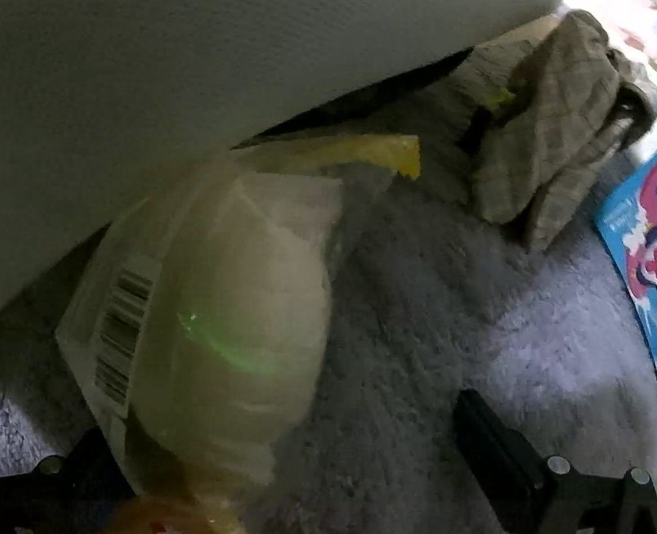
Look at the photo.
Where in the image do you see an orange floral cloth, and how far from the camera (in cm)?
I don't see the orange floral cloth anywhere in the frame.
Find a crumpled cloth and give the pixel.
(551, 145)
